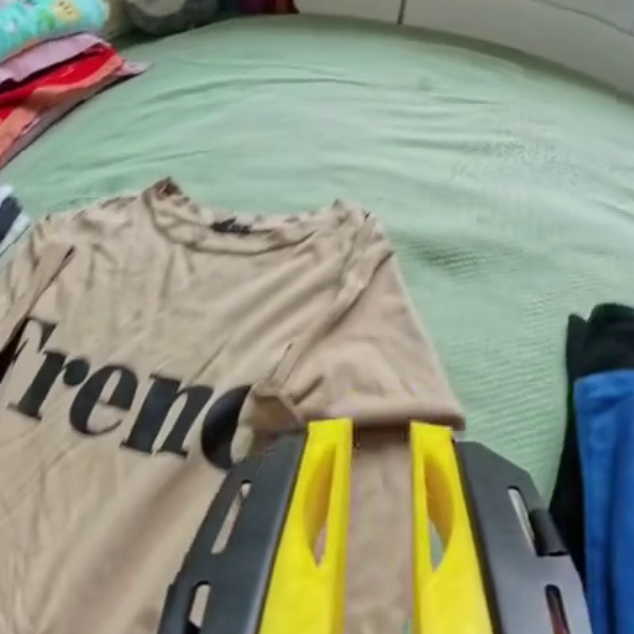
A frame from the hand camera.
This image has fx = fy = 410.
The range from the camera to the spot at pixel (431, 368) is 34cm.
By my estimate, the spot at pixel (512, 306) is 38cm from the camera.
From the lens, the spot at pixel (354, 573) is about 23cm away.
The spot at pixel (554, 478) sits 26cm from the camera.
A string stretched from the spot at pixel (354, 573) to the spot at pixel (512, 306) would measure 29cm.
The estimated depth of the spot at pixel (437, 260) from the camera is 43cm.
The range from the camera to the spot at pixel (189, 522) is 27cm.
